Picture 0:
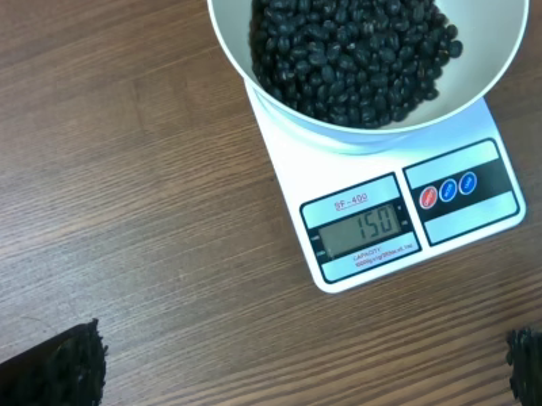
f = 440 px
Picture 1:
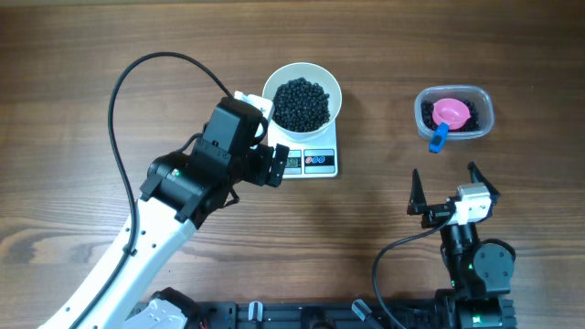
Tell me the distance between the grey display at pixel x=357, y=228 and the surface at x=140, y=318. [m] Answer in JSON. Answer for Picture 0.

{"value_m": 0.157}

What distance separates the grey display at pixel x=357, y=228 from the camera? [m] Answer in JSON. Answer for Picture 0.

{"value_m": 0.285}

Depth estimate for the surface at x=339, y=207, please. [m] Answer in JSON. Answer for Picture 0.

{"value_m": 0.285}

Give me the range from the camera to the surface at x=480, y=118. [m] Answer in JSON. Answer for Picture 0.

{"value_m": 0.285}

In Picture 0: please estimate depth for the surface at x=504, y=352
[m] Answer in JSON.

{"value_m": 0.282}

